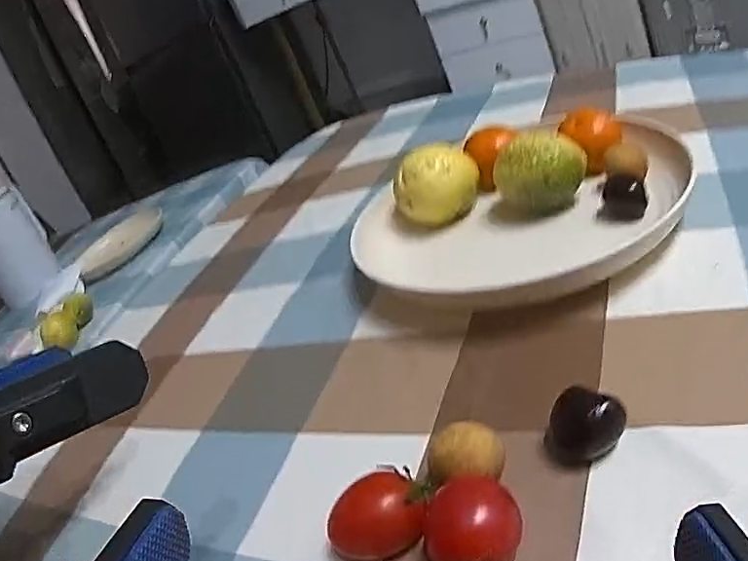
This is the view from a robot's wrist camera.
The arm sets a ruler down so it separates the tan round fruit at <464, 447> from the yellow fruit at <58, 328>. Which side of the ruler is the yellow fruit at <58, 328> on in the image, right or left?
left
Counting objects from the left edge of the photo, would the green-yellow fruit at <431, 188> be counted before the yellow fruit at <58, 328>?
no
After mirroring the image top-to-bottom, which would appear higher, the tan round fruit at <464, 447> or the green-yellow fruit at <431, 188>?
the tan round fruit
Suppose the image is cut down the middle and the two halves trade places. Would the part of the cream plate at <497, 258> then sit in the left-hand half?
yes
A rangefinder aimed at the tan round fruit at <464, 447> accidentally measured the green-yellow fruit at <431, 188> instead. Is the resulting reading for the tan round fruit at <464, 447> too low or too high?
too high
